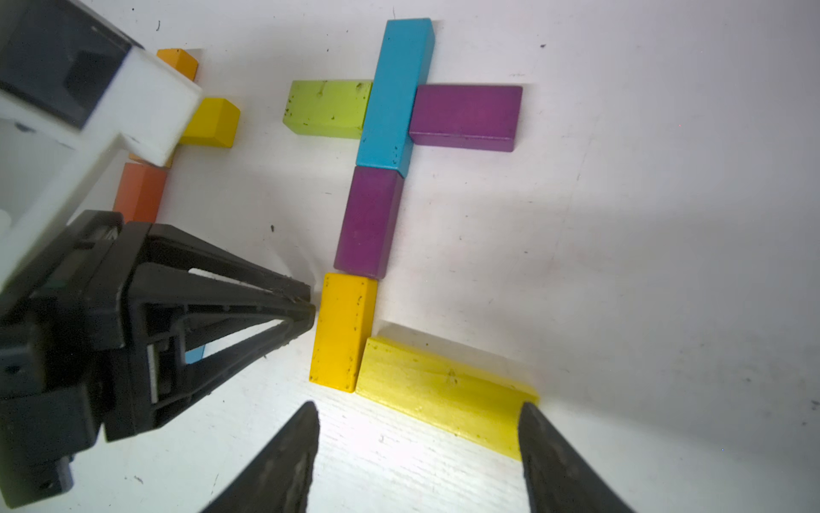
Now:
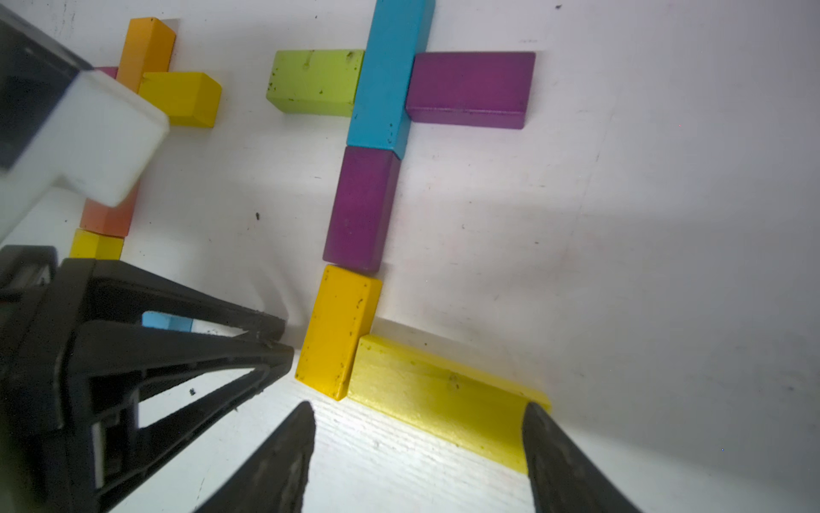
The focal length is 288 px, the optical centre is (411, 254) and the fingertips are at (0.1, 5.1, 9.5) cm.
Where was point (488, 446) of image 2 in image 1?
[484, 434]
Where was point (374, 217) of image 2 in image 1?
[380, 230]
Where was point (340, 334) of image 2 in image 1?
[346, 332]
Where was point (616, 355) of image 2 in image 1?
[597, 351]
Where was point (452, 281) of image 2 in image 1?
[451, 287]
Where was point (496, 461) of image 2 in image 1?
[491, 449]
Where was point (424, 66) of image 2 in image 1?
[425, 96]
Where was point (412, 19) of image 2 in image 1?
[415, 54]
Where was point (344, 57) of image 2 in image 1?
[354, 87]
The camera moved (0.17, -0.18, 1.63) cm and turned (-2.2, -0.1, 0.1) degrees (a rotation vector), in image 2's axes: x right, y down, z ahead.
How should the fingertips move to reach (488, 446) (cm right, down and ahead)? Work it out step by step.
In image 1: (484, 434)
Lens distortion: small
Without the rotation = (484, 434) rotated by (2.2, 0.1, -0.1) degrees = (483, 419)
Shift in y = 419 - 446 = -27 px
Pixels from centre = 419 - 254 = 165 px
Depth = (focal length * move down - pixels from centre * move ahead) / shift = (288 * (-0.18) - 165 * 1.63) / (-27) = (-51.84 - 268.95) / (-27) = -320.79 / (-27) = 11.9 cm
Right of the camera ~ 3.2 cm
Down from the camera ~ 7.4 cm
From the fingertips = (right, down, depth) - fingertips = (3.2, 7.4, 11.9) - (0.1, 5.1, 9.5) = (3.1, 2.3, 2.4) cm
Between the fingers? no
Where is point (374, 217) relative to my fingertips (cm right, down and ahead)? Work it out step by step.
In image 1: (380, 230)
Lens distortion: small
Without the rotation = (380, 230) rotated by (2.2, 0.1, -0.1) degrees = (380, 219)
Shift in x = 380 - 374 = 6 px, too small to triangulate
Estimated depth ~ 14.7 cm
Right of the camera ~ -1.9 cm
Down from the camera ~ -1.7 cm
From the fingertips = (right, down, depth) - fingertips = (-1.9, -1.7, 14.7) - (0.1, 5.1, 9.5) = (-2.0, -6.8, 5.2) cm
Between the fingers? no
